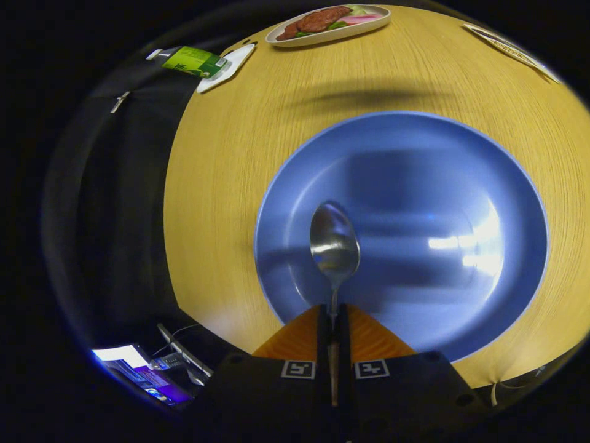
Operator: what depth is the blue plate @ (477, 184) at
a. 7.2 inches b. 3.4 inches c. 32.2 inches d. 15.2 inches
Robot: b
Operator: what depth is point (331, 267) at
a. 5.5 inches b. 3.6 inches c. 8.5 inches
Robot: a
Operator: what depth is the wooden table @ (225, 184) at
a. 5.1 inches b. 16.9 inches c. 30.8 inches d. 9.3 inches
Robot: d
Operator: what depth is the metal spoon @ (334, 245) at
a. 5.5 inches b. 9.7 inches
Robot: a
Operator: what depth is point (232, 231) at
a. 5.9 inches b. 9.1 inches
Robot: b
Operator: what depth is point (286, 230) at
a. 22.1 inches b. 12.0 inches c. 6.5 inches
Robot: c
